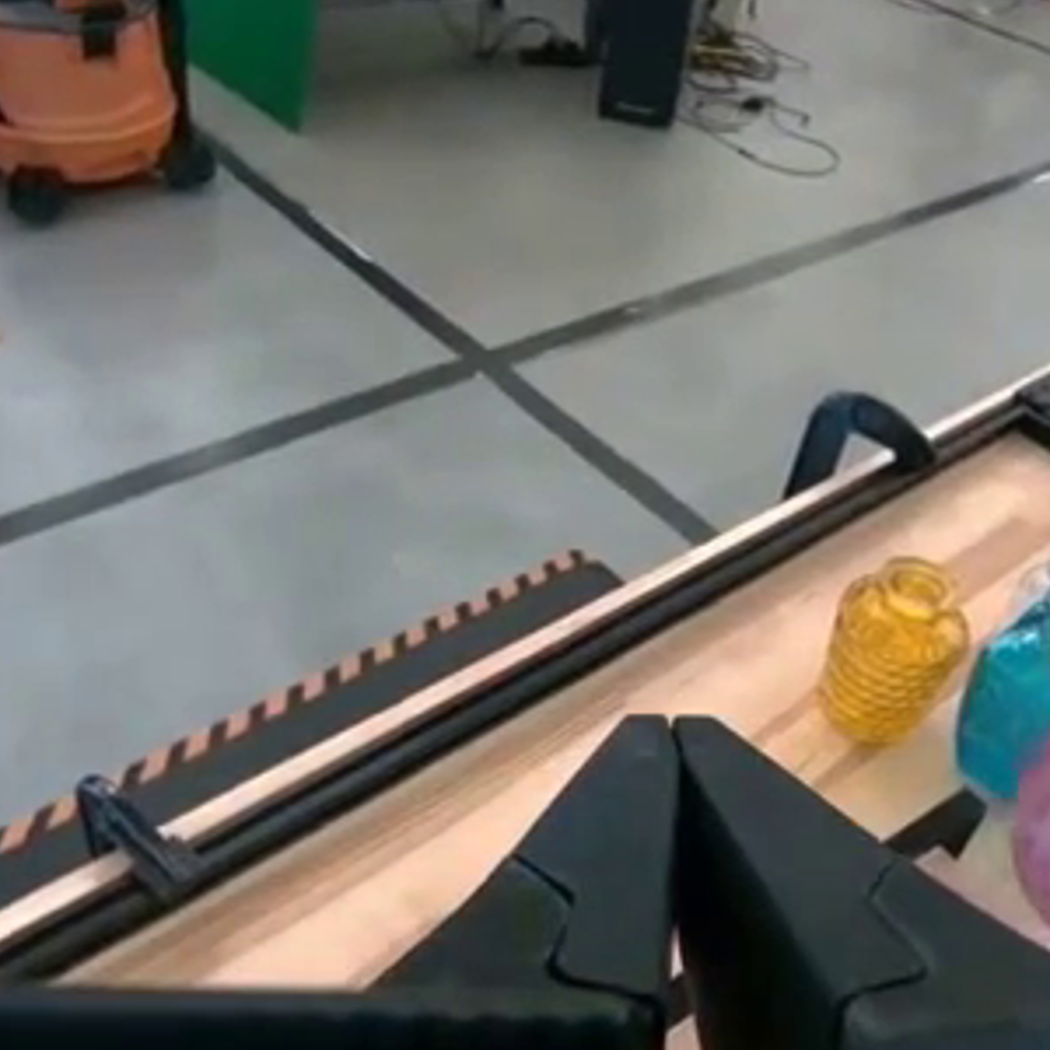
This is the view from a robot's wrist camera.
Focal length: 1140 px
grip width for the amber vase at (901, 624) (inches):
3
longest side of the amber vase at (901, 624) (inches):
4
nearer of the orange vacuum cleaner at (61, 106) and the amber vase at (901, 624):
amber vase
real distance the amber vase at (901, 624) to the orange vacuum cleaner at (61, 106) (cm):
271
